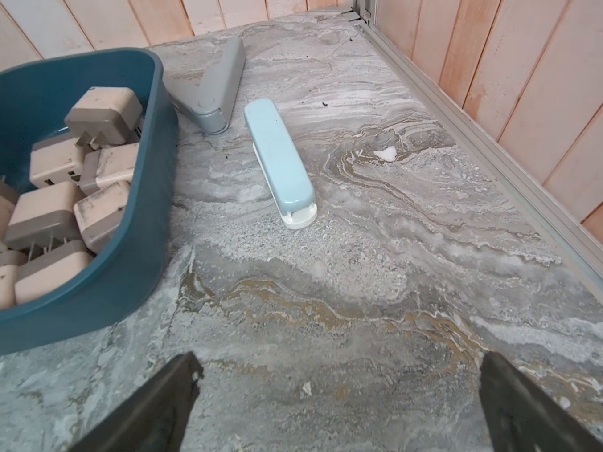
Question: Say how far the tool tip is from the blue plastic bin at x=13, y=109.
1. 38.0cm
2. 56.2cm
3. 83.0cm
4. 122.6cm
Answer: 1

